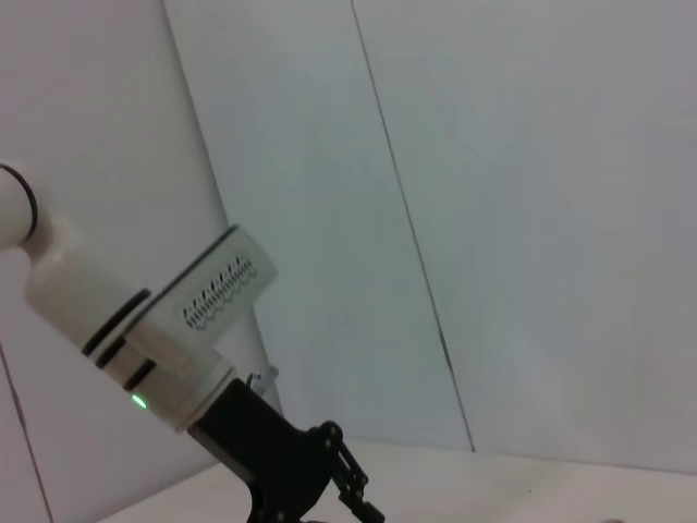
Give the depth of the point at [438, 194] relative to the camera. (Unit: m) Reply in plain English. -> The point at [438, 194] has a depth from the camera of 0.770 meters.
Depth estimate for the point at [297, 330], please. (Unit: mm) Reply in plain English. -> The point at [297, 330] sits 1063 millimeters from the camera.
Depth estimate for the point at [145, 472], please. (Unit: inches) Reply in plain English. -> In camera coordinates, the point at [145, 472] has a depth of 39.9 inches.
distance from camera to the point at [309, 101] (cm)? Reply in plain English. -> From the viewpoint of this photo, the point at [309, 101] is 90.6 centimeters away.
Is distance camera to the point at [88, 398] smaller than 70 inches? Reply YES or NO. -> YES
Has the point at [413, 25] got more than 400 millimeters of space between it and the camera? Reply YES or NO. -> YES
